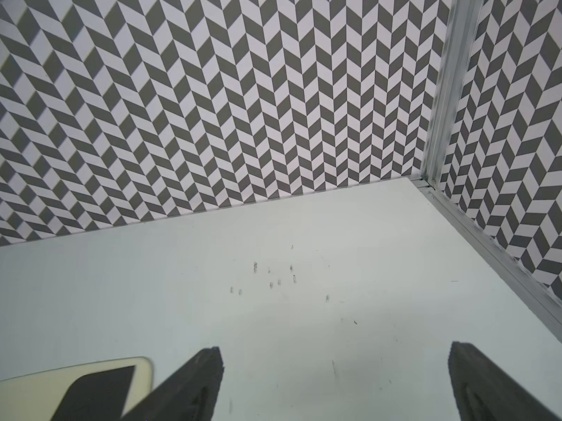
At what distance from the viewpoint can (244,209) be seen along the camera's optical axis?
0.468 metres

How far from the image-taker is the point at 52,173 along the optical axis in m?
0.449

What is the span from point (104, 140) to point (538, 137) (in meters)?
0.644

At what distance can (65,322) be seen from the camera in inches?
12.66

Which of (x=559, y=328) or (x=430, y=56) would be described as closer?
(x=559, y=328)

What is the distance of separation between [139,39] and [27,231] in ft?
1.344

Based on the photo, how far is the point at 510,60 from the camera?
11.64 inches

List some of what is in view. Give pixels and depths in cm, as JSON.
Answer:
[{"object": "board", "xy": [142, 369], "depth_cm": 25.7}, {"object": "blade", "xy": [99, 386], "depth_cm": 25.1}]

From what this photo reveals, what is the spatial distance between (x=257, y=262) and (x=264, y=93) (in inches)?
10.20

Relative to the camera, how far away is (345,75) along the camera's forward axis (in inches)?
15.57

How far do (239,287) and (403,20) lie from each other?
17.83 inches

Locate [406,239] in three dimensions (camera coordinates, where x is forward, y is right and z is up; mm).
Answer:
(347, 196, -42)

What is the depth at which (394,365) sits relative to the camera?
217 millimetres

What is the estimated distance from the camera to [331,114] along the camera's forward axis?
0.426 metres

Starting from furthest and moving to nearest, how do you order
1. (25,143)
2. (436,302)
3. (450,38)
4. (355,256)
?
(25,143), (450,38), (355,256), (436,302)

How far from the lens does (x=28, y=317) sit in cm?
33.7

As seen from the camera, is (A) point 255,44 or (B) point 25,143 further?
(B) point 25,143

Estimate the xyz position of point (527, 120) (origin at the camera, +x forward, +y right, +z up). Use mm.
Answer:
(284, 331, 114)
